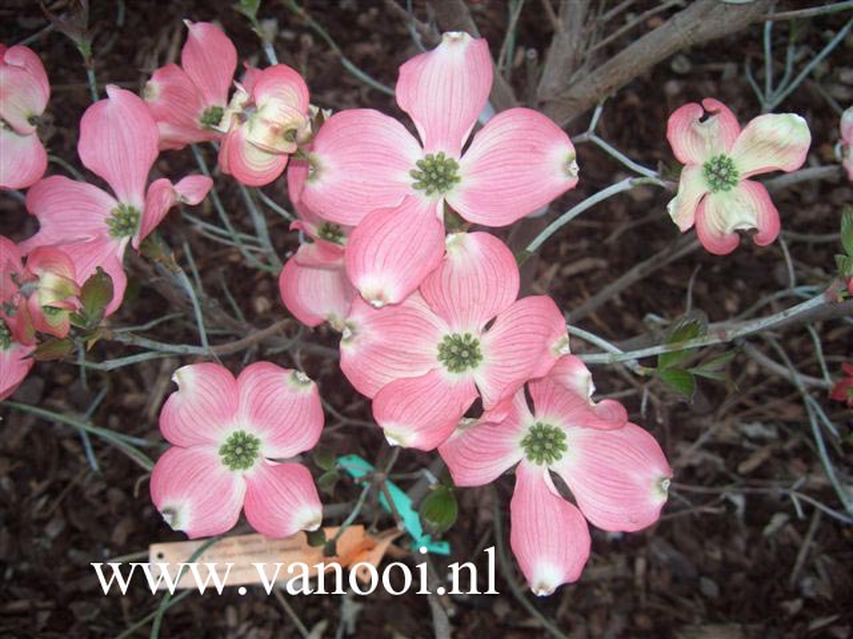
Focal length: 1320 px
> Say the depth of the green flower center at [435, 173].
Looks like 430 mm.
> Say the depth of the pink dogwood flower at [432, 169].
Looks like 431 mm.
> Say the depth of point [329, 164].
Looks like 414 mm.
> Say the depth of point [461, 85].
Looks like 423 mm.
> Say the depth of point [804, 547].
Looks like 647 mm.
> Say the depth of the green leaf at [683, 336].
Looks like 434 mm.
